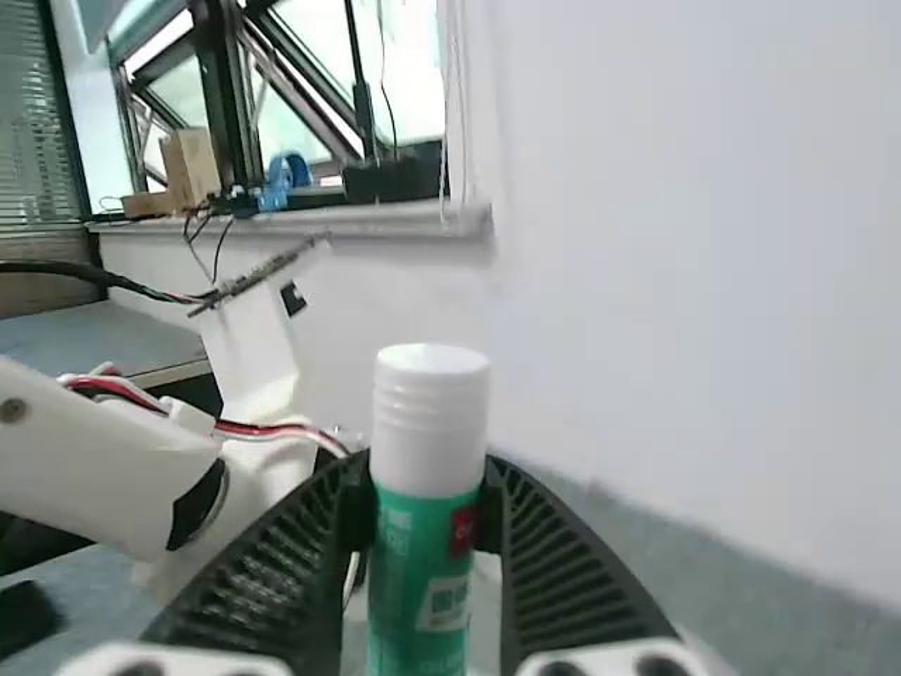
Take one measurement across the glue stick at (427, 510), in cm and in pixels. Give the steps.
Actual size ≈ 1.9 cm
Opposite edges: (375, 508), (475, 512)
Size in the image = √((475 - 375)² + (512 - 508)²) = 100 px
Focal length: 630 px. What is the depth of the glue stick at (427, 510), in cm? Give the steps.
Distance = focal length · actual size / size in the image = 630 · 1.9 / 100 = 12.0 cm
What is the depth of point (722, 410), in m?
0.52
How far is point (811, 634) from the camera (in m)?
0.40
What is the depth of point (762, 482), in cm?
51.4
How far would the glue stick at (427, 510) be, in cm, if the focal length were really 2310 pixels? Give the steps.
Distance = focal length · actual size / size in the image = 2310 · 1.9 / 100 = 43.9 cm
